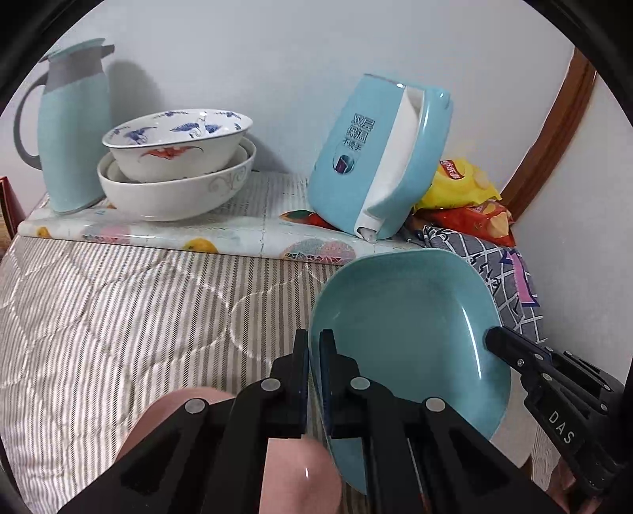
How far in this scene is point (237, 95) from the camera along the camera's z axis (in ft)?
0.875

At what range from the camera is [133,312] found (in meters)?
0.177

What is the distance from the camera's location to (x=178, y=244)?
218 mm

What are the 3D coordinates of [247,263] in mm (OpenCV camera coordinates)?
(-68, -12, 246)

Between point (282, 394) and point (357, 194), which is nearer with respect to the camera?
point (282, 394)

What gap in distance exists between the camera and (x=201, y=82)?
0.773 ft

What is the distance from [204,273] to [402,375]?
197mm

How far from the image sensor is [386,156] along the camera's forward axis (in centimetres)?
21.8

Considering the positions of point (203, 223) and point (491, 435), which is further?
point (203, 223)

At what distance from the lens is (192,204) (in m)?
0.202

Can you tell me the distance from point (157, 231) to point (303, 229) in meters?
0.158

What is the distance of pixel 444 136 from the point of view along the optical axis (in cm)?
16.3

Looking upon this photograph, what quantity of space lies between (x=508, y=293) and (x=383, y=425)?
366mm

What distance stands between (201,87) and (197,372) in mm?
360

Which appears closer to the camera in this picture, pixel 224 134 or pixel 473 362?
pixel 473 362

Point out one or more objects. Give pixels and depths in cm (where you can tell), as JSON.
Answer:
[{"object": "teal rounded-square plate", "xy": [404, 324], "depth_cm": 14.7}, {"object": "pink dish", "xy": [300, 478], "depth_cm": 12.2}, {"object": "blue thermos jug", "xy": [71, 127]}]

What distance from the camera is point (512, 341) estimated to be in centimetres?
11.4

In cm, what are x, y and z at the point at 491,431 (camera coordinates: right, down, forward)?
(12.1, 10.5, 10.4)
